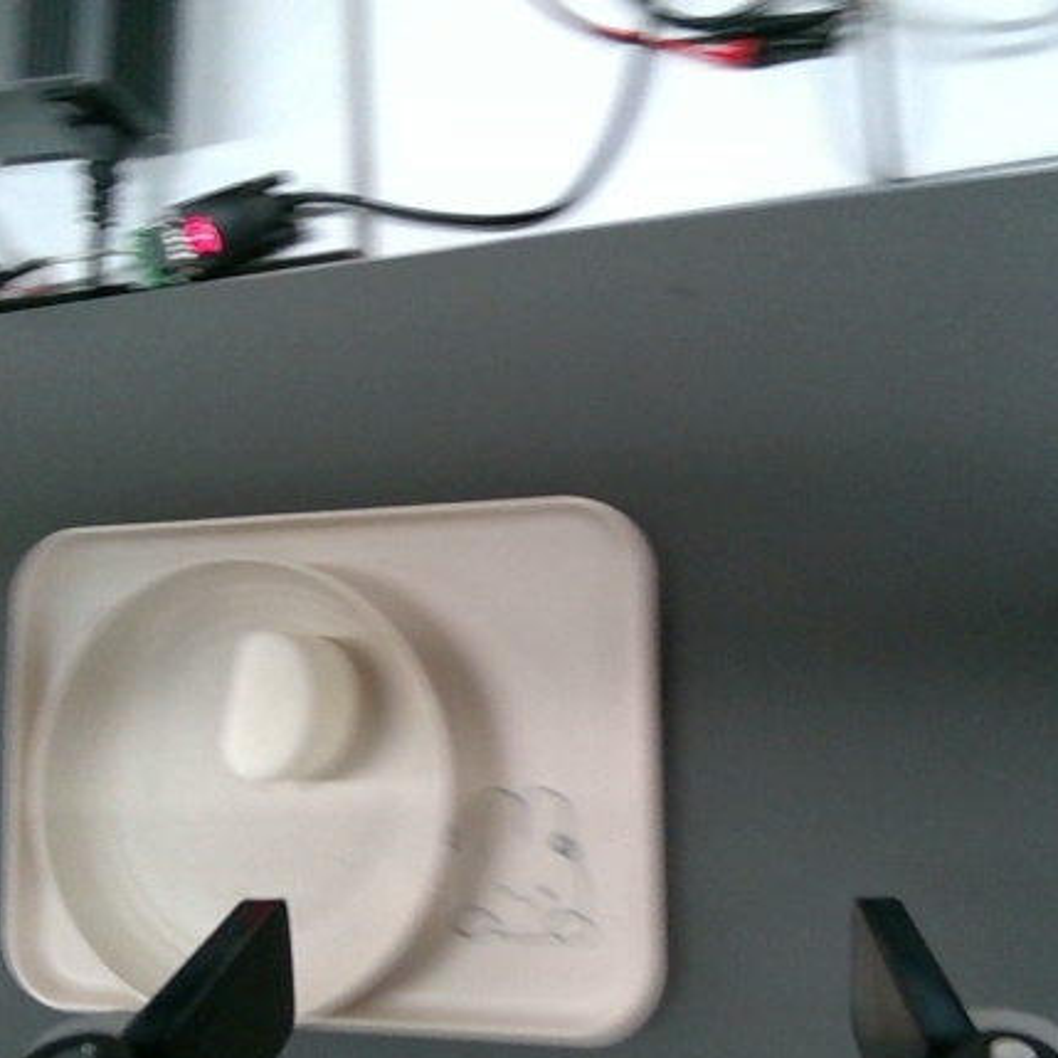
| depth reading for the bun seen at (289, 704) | 42.7 cm |
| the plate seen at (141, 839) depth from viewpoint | 43.9 cm |
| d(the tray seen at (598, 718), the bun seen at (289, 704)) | 14.1 cm |
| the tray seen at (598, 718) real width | 22.6 cm |
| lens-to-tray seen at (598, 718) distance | 40.1 cm |
